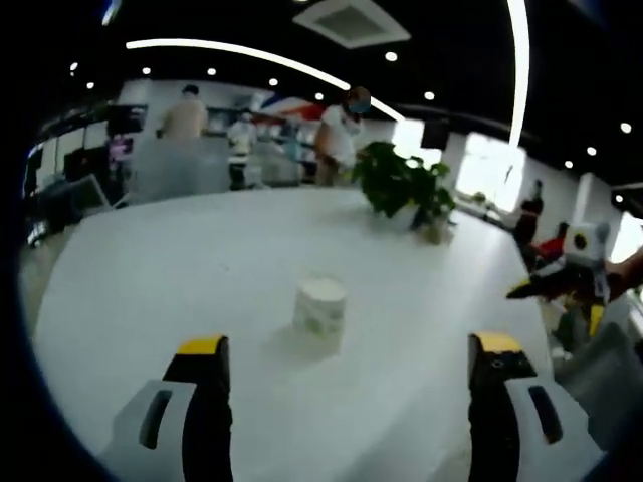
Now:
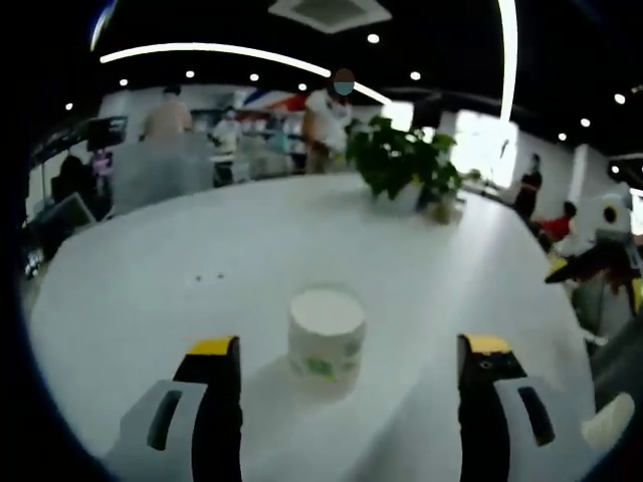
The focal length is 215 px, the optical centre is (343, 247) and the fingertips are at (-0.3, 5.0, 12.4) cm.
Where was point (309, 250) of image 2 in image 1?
[313, 256]
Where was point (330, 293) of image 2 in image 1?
[327, 282]
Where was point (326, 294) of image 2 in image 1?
[324, 282]
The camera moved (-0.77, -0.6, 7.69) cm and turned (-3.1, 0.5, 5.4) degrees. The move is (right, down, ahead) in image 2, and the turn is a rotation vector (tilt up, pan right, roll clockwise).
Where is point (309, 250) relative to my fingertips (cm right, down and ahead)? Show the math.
Same point in image 1: (313, 256)
Lens distortion: small
With the camera's turn undone = (313, 256) rotated by (3.1, -0.5, -5.4) degrees = (312, 247)
Disparity in x = 312 − 309 = 3 px, too small to triangulate
Depth ≈ 37.8 cm
Right of the camera = (x − centre x) × depth ÷ focal length = (309 − 343) × 37.8 ÷ 215 = -6.0 cm
Down from the camera = (y − centre y) × depth ÷ focal length = (250 − 247) × 37.8 ÷ 215 = 0.5 cm
From the fingertips = (right, down, depth) − fingertips = (-6.0, 0.5, 37.8) − (-0.3, 5.0, 12.4) = (-5.7, -4.5, 25.4) cm
Between the fingers? no
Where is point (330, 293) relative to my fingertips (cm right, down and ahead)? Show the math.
Same point in image 1: (327, 282)
Lens distortion: small
With the camera's turn undone = (327, 282) rotated by (3.1, -0.5, -5.4) degrees = (328, 272)
Disparity in y = 272 − 293 = -21 px
Pixels from centre = 272 − 247 = 25 px
Depth = (focal length × move down − pixels from centre × move ahead) ÷ disparity = (215 × (-0.6) − 25 × 7.69) ÷ (-21) = (-129 − 192.25) ÷ (-21) = -321.25 ÷ (-21) = 15.3 cm
Right of the camera = (x − centre x) × depth ÷ focal length = (330 − 343) × 15.3 ÷ 215 = -0.9 cm
Down from the camera = (y − centre y) × depth ÷ focal length = (293 − 247) × 15.3 ÷ 215 = 3.3 cm
From the fingertips = (right, down, depth) − fingertips = (-0.9, 3.3, 15.3) − (-0.3, 5.0, 12.4) = (-0.6, -1.7, 2.9) cm
Between the fingers? no
